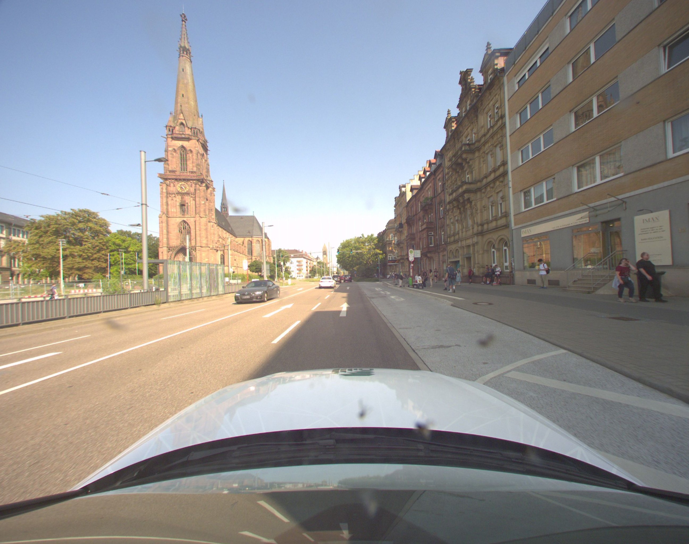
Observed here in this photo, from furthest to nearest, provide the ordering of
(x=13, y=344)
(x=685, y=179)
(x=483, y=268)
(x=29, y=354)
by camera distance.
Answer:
(x=483, y=268) → (x=685, y=179) → (x=13, y=344) → (x=29, y=354)

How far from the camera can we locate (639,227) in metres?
11.4

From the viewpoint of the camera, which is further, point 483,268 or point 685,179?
point 483,268

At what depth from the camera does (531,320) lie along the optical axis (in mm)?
6811

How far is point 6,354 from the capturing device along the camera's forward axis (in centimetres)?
583

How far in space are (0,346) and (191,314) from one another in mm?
5269

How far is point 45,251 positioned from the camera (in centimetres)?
5281

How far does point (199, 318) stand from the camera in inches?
404

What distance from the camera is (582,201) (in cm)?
1421

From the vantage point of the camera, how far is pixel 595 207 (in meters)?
13.5

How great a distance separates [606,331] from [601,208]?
460 inches

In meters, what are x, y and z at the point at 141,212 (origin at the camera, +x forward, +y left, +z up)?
(14.54, 11.73, 3.24)

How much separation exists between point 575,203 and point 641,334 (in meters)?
12.9

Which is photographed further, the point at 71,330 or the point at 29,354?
the point at 71,330

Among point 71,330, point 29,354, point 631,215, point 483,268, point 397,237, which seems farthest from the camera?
point 397,237

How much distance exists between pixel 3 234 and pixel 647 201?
401ft

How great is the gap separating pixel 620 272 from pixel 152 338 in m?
15.5

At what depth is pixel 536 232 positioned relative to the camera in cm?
1776

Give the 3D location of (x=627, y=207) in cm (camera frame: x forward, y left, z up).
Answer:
(1193, -1286, 286)

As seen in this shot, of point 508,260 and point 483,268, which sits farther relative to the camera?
point 483,268

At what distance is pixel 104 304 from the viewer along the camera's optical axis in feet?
39.0

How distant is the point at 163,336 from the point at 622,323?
37.2 feet

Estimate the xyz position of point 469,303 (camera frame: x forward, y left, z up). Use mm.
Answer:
(10671, -4963, -1337)
